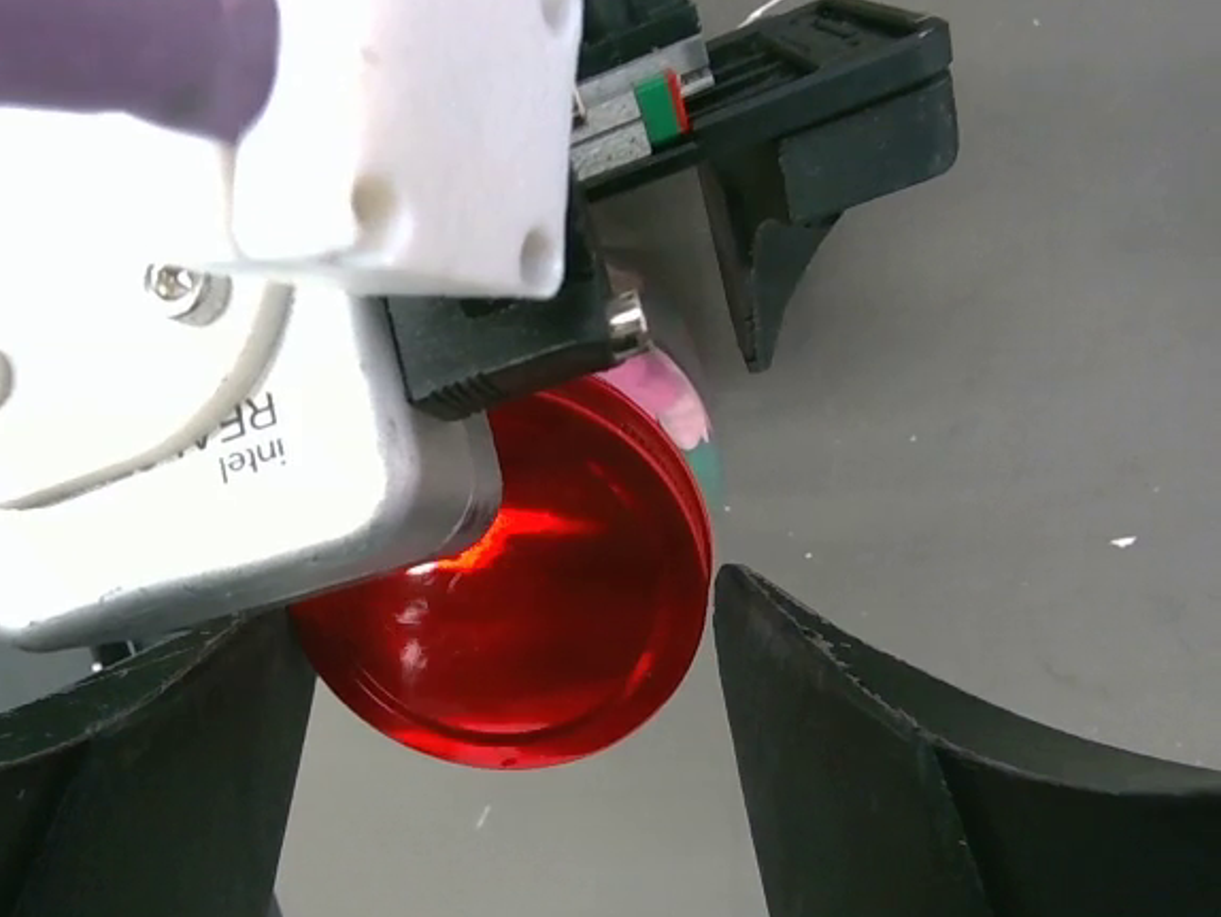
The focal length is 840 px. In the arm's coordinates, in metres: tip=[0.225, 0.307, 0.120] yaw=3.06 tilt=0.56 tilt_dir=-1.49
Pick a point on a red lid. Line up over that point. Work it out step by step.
Red lid: pixel (524, 652)
Going straight down, the gripper lands at: (519, 586)
Gap right in the picture ≈ 0.004 m
Gap up in the picture ≈ -0.001 m
Picture right, in the arm's axes = (cos(yaw), sin(yaw)) = (cos(3.06), sin(3.06)) = (-0.997, 0.082)
Picture up, in the arm's axes = (-sin(yaw), cos(yaw)) = (-0.082, -0.997)
Move = gap right × picture right + gap up × picture up = 0.004 × (-0.997, 0.082) + (-0.001) × (-0.082, -0.997) = (-0.004, 0.001) m
Target = tip + move = (0.225, 0.307) + (-0.004, 0.001) = (0.221, 0.308) m
Distance to move = √((-0.004)² + 0.001²) = 0.004 m
Lined up before moving (within 0.02 m)? 0.004 < 0.02, so yes
